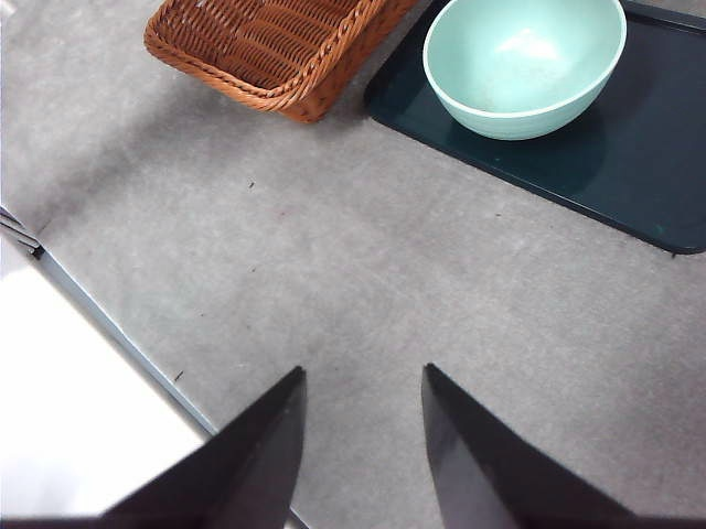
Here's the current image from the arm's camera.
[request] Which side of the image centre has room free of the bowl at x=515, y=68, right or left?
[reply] left
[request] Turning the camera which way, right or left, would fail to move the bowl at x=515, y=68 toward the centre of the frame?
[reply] left
